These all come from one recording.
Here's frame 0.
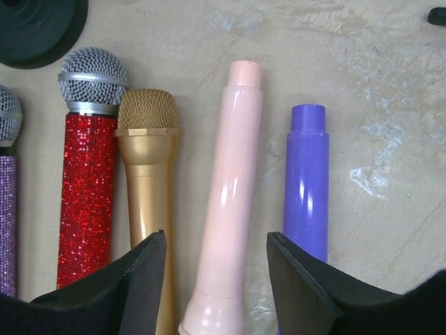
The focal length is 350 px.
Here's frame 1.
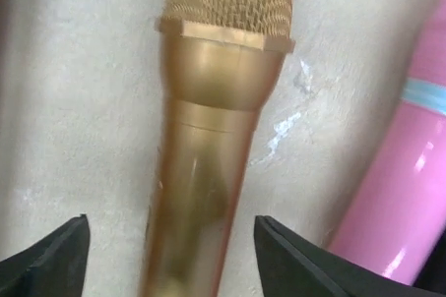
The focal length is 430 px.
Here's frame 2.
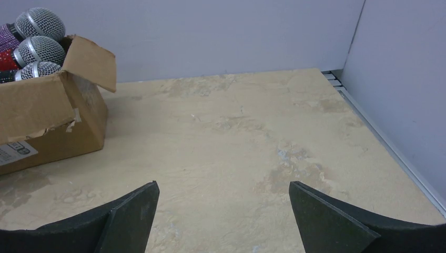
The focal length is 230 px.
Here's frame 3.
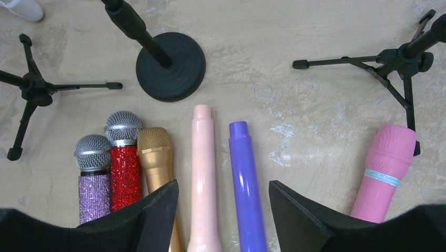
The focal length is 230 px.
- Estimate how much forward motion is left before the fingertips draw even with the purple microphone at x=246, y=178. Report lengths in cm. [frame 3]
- Measured along the approach axis, the fingertips are short of the purple microphone at x=246, y=178 by 9 cm.
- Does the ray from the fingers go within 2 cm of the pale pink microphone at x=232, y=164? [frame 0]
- No
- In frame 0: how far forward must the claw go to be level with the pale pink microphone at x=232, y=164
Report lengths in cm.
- The approach-axis offset between the TCP and the pale pink microphone at x=232, y=164 is 10 cm.
